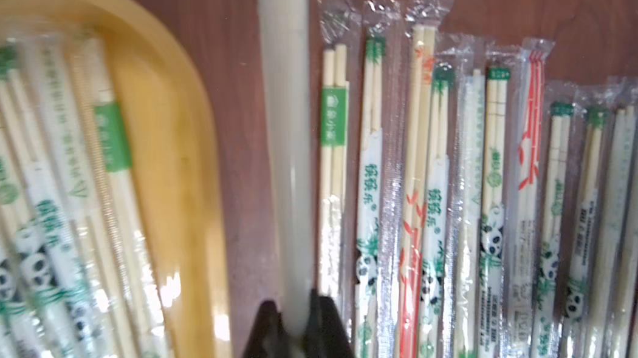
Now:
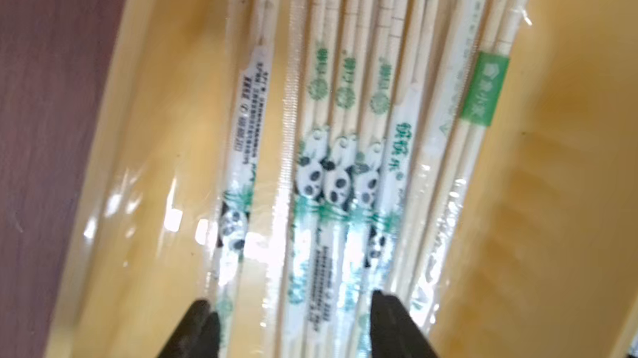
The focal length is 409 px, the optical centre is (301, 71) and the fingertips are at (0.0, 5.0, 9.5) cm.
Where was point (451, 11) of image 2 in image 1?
[31, 87]
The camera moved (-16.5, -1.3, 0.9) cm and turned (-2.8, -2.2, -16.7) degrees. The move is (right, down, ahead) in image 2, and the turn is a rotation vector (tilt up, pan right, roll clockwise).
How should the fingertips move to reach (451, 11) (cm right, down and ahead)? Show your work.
Same point in image 1: (31, 87)
Lens distortion: small
Without the rotation = (31, 87) rotated by (2.8, 2.2, 16.7) degrees = (61, -7)
Parallax in x = 61 - 451 = -390 px
Pixels from centre = 61 - 301 = -240 px
Depth = (focal length * move right - pixels from centre * move ahead) / parallax = (409 * (-16.5) - (-240) * 0.9) / (-390) = (-6748.5 - (-216)) / (-390) = -6532.5 / (-390) = 16.8 cm
Right of the camera: about 6.2 cm
Down from the camera: about -2.3 cm
From the fingertips = (right, down, depth) - fingertips = (6.2, -2.3, 16.8) - (0.0, 5.0, 9.5) = (6.2, -7.3, 7.3) cm
Would closing now pinch that exact spot? no
